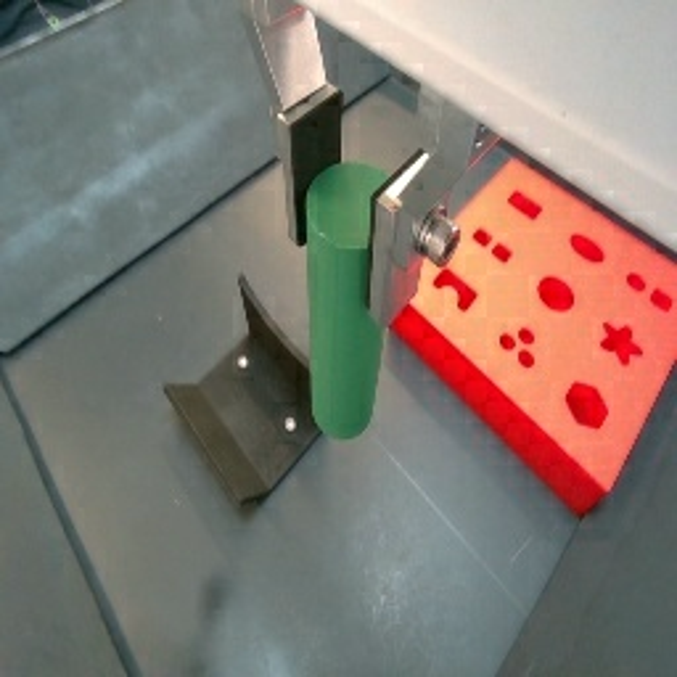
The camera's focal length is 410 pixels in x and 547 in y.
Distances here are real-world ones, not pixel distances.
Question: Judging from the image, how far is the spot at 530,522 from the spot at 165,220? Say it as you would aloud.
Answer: four hundred eighty-two millimetres

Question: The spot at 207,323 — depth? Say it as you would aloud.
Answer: four hundred sixty-eight millimetres

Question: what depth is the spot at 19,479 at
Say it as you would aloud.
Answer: three hundred seventy-three millimetres

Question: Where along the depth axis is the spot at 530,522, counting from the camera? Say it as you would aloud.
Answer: three hundred sixty-five millimetres

